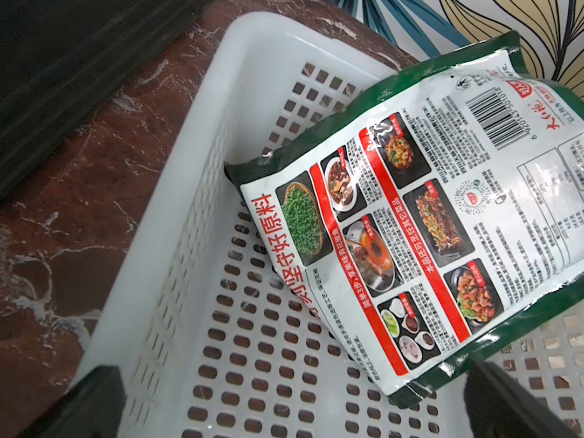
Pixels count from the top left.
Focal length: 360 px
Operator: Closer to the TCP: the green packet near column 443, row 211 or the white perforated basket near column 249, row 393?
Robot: the white perforated basket
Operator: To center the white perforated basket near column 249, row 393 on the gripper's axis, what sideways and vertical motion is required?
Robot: left by 2.5 cm, down by 10.9 cm
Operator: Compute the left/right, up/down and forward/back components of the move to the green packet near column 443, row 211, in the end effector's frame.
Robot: right by 8.9 cm, down by 2.8 cm, forward by 12.0 cm
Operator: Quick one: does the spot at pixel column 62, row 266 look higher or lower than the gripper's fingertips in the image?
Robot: higher
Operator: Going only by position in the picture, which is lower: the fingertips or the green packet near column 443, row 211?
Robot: the fingertips
